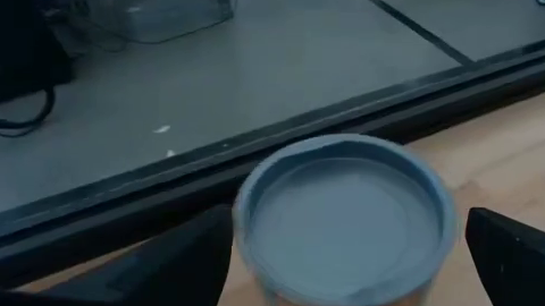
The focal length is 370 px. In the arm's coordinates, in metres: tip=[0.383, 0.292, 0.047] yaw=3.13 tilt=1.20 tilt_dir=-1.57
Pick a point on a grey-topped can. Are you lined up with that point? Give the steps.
Grey-topped can: pixel (345, 238)
Where the gripper would land if lowered straight down: (358, 235)
Offset right in the image ≈ -0.005 m
Offset up in the image ≈ -0.001 m
Image right, in the arm's axes = (cos(yaw), sin(yaw)) = (cos(3.13), sin(3.13)) = (-1.000, 0.012)
Image up, in the arm's axes = (-sin(yaw), cos(yaw)) = (-0.012, -1.000)
Move = offset right * image right + offset up * image up = -0.005 * (-1.000, 0.012) + (-0.001) * (-0.012, -1.000) = (0.005, 0.001) m
Target = tip + move = (0.383, 0.292) + (0.005, 0.001) = (0.388, 0.293) m
Distance to move = sqrt(0.005^2 + 0.001^2) = 0.005 m
Lined up (within 0.02 m)? 0.005 < 0.02, so yes
